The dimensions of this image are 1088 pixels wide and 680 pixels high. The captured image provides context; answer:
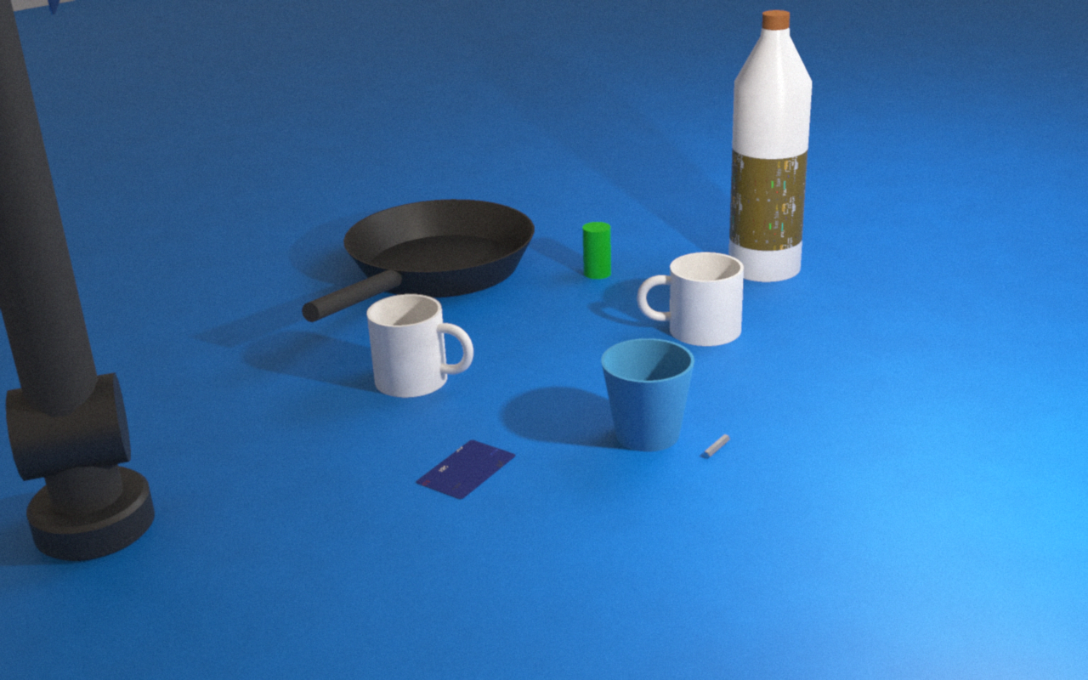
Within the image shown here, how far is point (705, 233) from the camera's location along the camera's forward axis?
63.88 inches

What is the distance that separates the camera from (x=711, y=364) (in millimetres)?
1300

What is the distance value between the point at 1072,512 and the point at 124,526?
2.639 feet

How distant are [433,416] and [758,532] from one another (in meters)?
0.359

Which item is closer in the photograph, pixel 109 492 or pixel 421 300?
pixel 109 492

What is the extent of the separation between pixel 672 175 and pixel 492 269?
18.51 inches

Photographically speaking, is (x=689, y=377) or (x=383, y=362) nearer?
(x=689, y=377)

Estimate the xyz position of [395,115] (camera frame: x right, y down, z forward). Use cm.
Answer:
(-26.1, -39.6, 216.0)

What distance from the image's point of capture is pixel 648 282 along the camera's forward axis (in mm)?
1340

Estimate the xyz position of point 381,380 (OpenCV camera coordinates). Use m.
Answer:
(-0.168, 0.042, 1.267)

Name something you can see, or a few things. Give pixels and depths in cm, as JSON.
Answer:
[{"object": "cylinder", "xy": [597, 250], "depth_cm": 148.7}]

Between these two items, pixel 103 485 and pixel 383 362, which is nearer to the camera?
pixel 103 485

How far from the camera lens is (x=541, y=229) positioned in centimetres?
165.5

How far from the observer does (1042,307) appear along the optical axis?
139.0 cm

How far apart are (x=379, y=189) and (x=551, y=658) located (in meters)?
1.052

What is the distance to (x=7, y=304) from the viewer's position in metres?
0.952

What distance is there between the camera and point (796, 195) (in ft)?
4.726

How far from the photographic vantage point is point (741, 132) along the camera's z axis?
141.6 centimetres
